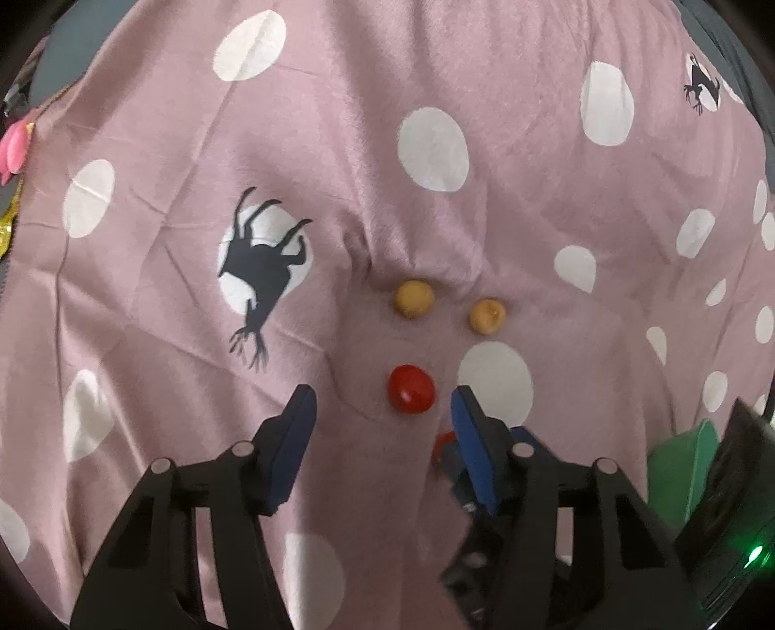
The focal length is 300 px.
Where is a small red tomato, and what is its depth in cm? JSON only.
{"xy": [410, 388], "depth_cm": 16.6}
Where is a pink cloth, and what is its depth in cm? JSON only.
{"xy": [531, 156], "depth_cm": 20.3}
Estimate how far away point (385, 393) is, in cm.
17.9
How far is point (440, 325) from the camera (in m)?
0.212
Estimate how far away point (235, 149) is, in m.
0.170
